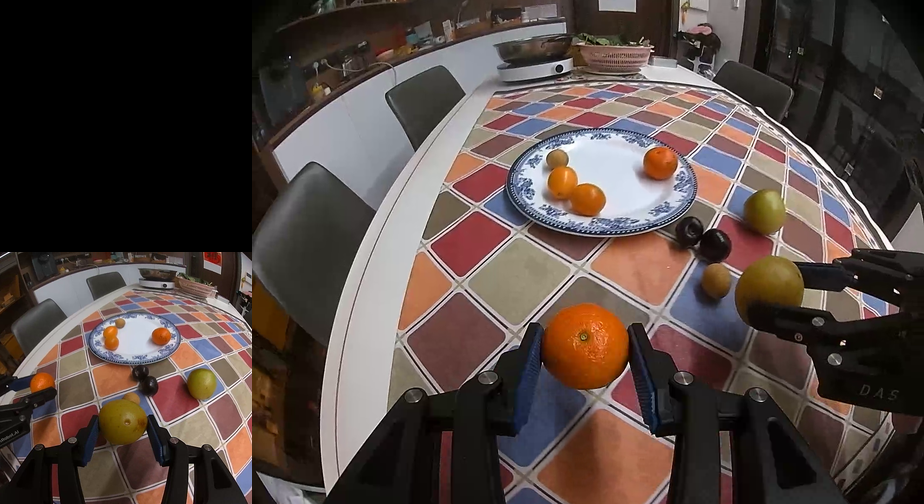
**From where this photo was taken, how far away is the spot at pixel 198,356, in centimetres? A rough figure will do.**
approx. 22 centimetres

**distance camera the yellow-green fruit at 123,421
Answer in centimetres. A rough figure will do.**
approx. 10 centimetres

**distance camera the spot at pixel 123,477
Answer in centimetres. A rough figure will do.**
approx. 12 centimetres

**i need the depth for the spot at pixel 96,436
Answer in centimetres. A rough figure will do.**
approx. 10 centimetres

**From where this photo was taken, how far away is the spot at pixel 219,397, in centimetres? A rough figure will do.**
approx. 16 centimetres

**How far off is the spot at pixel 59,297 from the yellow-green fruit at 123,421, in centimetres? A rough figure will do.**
approx. 112 centimetres

